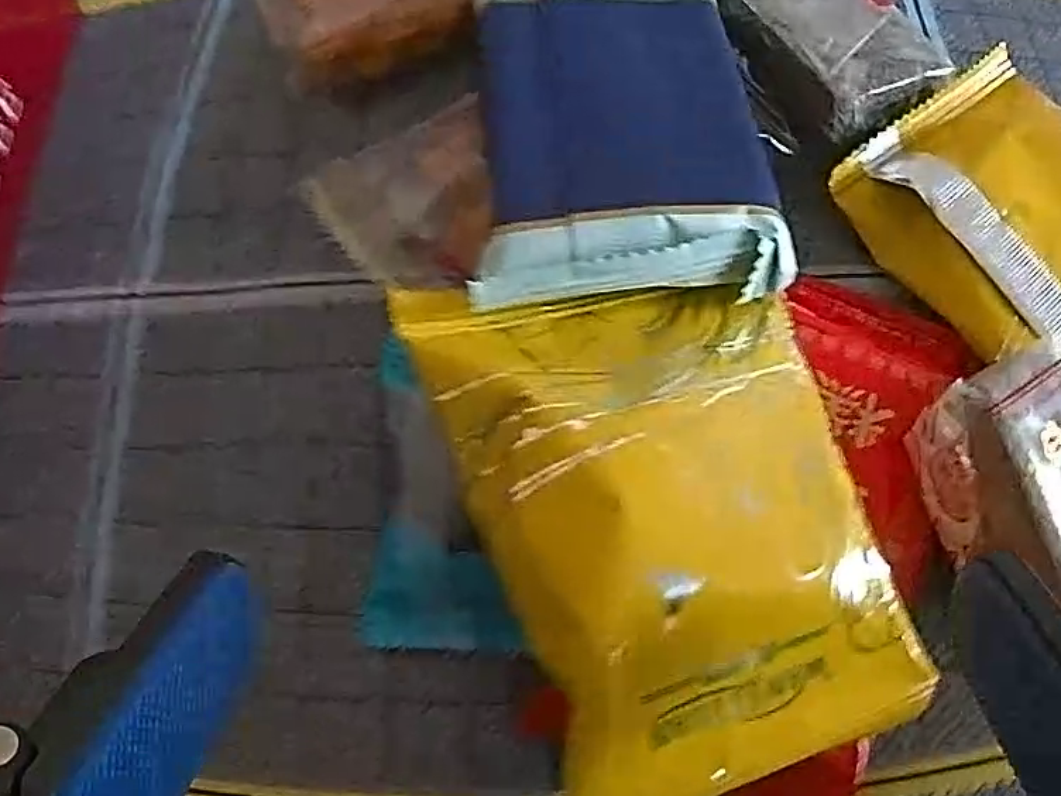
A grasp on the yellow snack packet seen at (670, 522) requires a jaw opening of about 6 cm.
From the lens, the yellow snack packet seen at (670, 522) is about 12 cm away.
